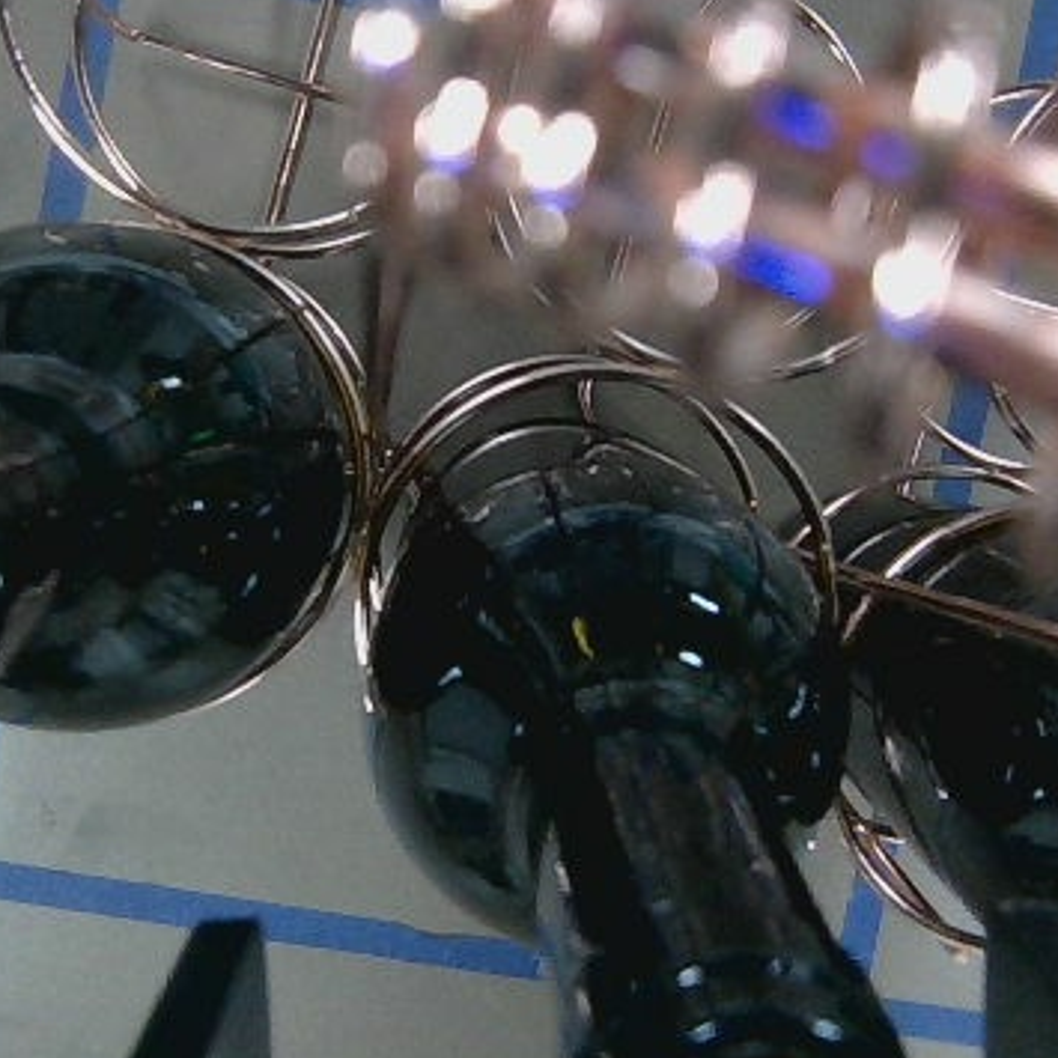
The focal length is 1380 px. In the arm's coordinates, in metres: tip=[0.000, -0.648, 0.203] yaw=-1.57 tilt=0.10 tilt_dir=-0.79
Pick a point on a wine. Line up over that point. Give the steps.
Wine: pixel (585, 689)
Where the gripper would land: (512, 660)
Error right in the picture ≈ -0.002 m
Error up in the picture ≈ 0.028 m, after correcting for the viewing angle (in raw pixels, the point is below the landing spot)
Picture right, in the arm's axes = (cos(yaw), sin(yaw)) = (cos(-1.57), sin(-1.57)) = (0.001, -1.000)
Picture up, in the arm's axes = (-sin(yaw), cos(yaw)) = (1.000, 0.001)
Move = error right * picture right + error up * picture up = -0.002 * (0.001, -1.000) + 0.028 * (1.000, 0.001) = (0.028, 0.002) m
Goal = tip + move = (0.000, -0.648) + (0.028, 0.002) = (0.028, -0.646) m
Distance to move = sqrt(0.028^2 + 0.002^2) = 0.028 m
Lined up before moving (within 0.02 m)? 0.028 >= 0.02, so no
